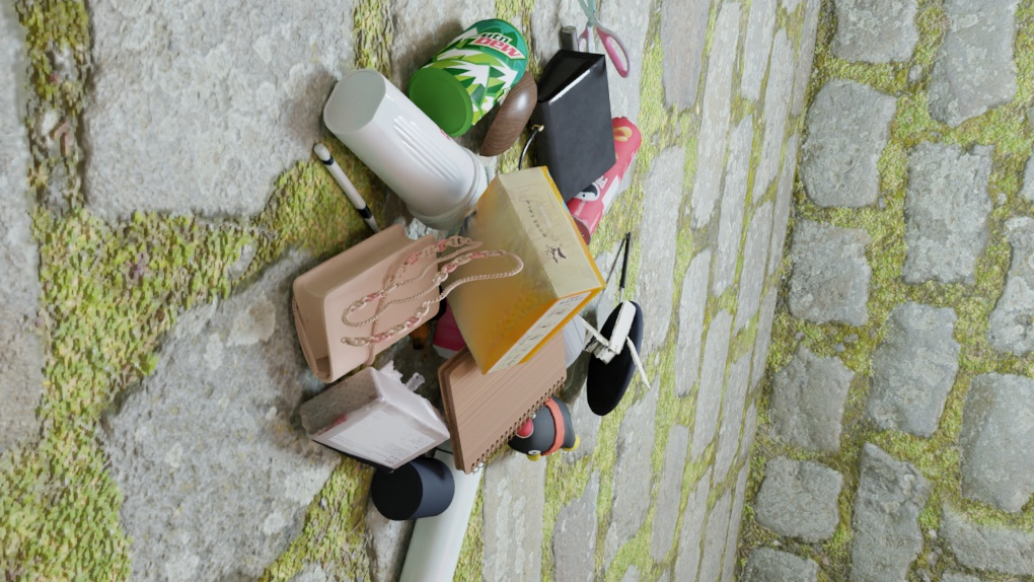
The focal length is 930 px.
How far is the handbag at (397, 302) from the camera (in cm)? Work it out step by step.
Opposite edges: (313, 374), (516, 256)
True span across the view ≈ 22.7 cm
Span in pixels = sqrt((516 - 313)^2 + (374 - 256)^2) = 235 px
Distance = focal length * true span / span in pixels = 930 * 22.7 / 235 = 89.8 cm
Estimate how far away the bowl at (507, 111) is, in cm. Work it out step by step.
Opposite edges: (531, 73), (489, 157)
True span across the view ≈ 11.3 cm
Span in pixels = sqrt((531 - 489)^2 + (157 - 73)^2) = 94 px
Distance = focal length * true span / span in pixels = 930 * 11.3 / 94 = 111.8 cm
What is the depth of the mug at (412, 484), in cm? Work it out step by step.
Opposite edges: (369, 489), (455, 489)
True span across the view ≈ 10.2 cm
Span in pixels = 455 - 369 = 86 px
Distance = focal length * true span / span in pixels = 930 * 10.2 / 86 = 110.3 cm
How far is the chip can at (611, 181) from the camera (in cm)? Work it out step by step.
Opposite edges: (636, 125), (578, 229)
True span across the view ≈ 18.2 cm
Span in pixels = sqrt((636 - 578)^2 + (229 - 125)^2) = 119 px
Distance = focal length * true span / span in pixels = 930 * 18.2 / 119 = 142.2 cm
